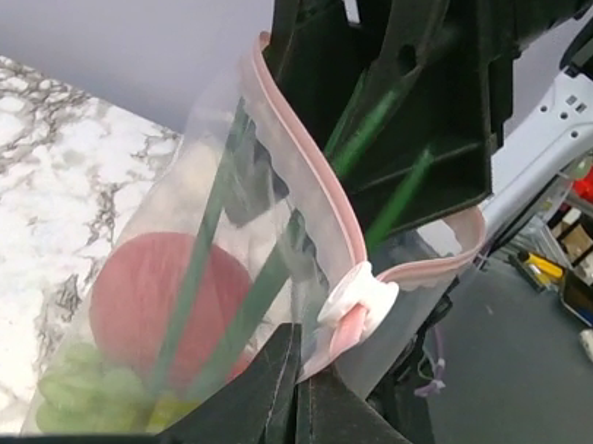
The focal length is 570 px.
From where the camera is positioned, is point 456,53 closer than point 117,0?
Yes

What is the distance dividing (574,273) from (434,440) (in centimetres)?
62.4

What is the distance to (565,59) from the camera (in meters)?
0.504

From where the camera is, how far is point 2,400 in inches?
14.91

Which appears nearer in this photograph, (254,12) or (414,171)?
(414,171)

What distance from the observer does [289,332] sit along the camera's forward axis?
13.8cm

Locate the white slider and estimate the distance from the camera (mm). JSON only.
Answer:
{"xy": [357, 303], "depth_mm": 138}

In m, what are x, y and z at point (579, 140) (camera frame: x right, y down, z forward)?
(0.227, -0.065, 0.454)

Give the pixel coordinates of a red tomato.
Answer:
(165, 311)

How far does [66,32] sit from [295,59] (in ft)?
1.870

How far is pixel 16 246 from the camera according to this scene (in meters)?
0.485

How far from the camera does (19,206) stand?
20.42 inches

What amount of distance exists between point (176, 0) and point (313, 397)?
0.667m

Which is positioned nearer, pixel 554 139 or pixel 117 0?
pixel 554 139

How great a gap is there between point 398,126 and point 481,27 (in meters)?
0.039

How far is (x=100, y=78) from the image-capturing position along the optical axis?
2.389 feet

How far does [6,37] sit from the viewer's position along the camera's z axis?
0.697 metres

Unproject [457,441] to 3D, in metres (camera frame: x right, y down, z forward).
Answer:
(0.164, 0.223, 0.555)

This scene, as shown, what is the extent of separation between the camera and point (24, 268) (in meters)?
0.471
